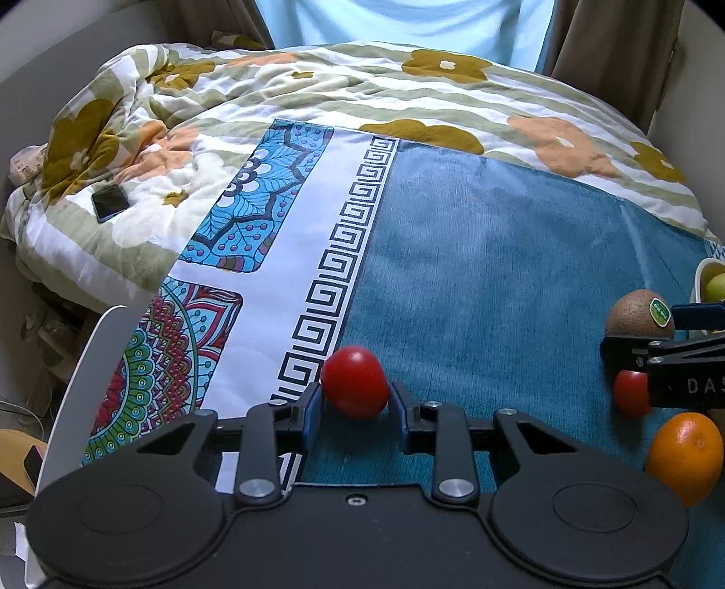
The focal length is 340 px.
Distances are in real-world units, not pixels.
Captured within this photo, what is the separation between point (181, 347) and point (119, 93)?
2.820 ft

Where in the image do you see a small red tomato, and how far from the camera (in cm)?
[355, 382], 14.8 cm

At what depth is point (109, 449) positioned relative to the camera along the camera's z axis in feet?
0.492

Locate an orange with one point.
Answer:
(687,458)

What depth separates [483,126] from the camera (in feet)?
2.071

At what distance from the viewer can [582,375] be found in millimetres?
173

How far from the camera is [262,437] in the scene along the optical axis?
0.274 feet

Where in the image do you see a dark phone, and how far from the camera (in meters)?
(110, 203), 0.555 meters

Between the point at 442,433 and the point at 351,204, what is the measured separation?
0.647 ft

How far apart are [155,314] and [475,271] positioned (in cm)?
21.3

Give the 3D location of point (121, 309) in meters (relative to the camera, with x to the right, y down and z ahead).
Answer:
(-0.140, -0.003, 0.165)

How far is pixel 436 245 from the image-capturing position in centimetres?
22.3

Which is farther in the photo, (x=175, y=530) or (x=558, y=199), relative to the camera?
(x=558, y=199)

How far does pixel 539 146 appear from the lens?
609mm

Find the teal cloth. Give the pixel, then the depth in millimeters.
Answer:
(476,272), 212 millimeters

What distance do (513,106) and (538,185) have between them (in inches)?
26.24

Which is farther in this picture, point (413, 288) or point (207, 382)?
point (413, 288)

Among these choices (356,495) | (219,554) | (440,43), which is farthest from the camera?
(440,43)

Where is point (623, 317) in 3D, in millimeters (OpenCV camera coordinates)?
(166, 2, 162)

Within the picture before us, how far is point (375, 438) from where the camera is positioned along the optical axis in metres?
0.162

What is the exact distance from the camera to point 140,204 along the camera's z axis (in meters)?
0.542
